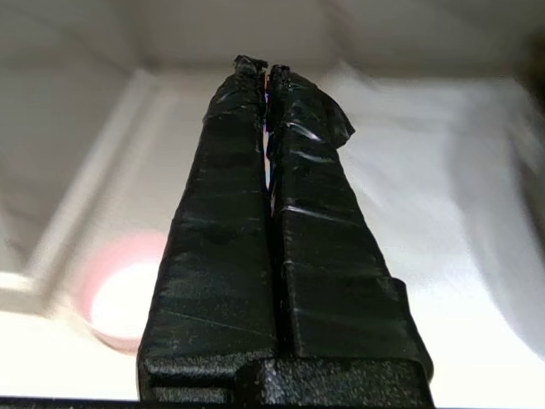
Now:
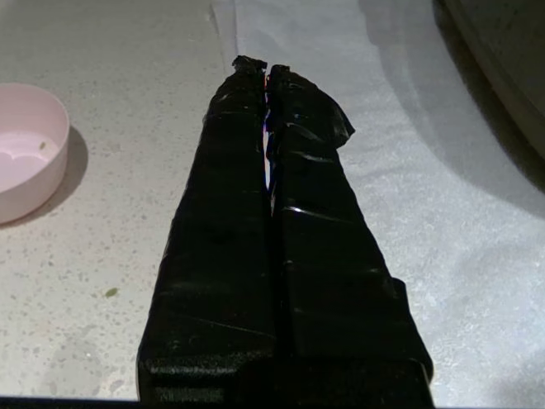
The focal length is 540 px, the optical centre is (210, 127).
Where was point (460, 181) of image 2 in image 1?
[529, 356]
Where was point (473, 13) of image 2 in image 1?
out of view
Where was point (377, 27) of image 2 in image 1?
[461, 191]
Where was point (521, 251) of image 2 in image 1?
out of view
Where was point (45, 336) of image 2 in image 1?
out of view
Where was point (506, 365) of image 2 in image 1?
out of view
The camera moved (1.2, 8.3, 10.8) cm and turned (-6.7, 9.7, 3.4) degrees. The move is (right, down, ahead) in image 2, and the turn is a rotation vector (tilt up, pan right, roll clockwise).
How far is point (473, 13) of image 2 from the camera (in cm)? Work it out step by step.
Same point in image 1: out of view, so can't triangulate
Depth by eye ≈ 42.0 cm
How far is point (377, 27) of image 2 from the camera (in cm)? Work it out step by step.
Same point in image 1: (461, 191)
Lens distortion: small
Without the rotation = (461, 191) rotated by (6.7, -9.7, -3.4) degrees = (357, 114)
Shift in y = 114 - 27 = 87 px
Pixels from centre = 114 - 127 = -13 px
Depth = (focal length * move down - pixels from centre * move ahead) / shift = (540 * 8.3 - (-13) * 10.8) / 87 = (4482 - (-140.4)) / 87 = 4622.4 / 87 = 53.1 cm
